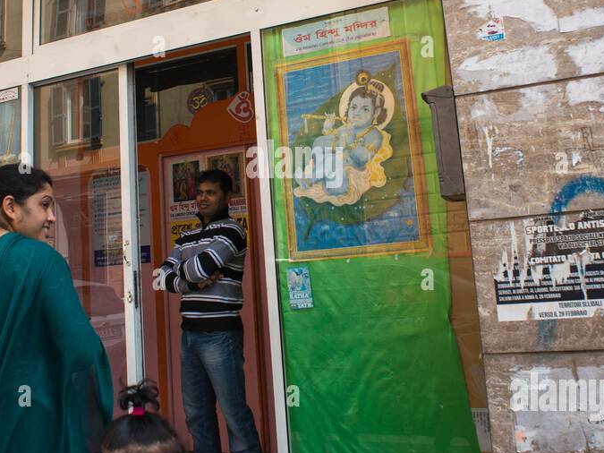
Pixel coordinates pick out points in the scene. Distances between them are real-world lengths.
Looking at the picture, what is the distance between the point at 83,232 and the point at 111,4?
1.50 metres

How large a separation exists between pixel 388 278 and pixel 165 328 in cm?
279

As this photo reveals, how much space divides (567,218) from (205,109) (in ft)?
12.0

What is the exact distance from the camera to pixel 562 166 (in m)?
2.26

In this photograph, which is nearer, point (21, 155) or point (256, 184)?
point (21, 155)

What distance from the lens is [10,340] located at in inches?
90.3

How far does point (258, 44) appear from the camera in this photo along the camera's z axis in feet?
10.6

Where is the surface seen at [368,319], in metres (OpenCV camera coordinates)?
(0.31, 0.44, 2.94)

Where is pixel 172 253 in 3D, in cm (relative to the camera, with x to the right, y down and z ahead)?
(-79, 16, 373)

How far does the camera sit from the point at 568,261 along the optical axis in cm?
223

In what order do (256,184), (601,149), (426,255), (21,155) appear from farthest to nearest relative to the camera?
(256,184)
(21,155)
(426,255)
(601,149)

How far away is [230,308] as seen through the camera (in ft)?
12.0

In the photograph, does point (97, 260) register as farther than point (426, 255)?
Yes

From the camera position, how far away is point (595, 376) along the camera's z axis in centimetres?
217

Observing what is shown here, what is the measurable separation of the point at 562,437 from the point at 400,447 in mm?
854

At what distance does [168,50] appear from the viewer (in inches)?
138

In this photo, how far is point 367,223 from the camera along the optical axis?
298 cm

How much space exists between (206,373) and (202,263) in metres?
0.69

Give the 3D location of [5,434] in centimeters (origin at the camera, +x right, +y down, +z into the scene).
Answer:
(-110, 77, 229)

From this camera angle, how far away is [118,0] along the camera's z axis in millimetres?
3816

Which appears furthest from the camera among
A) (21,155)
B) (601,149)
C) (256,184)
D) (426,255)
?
(256,184)

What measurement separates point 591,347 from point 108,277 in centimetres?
271

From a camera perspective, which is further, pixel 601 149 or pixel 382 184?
pixel 382 184
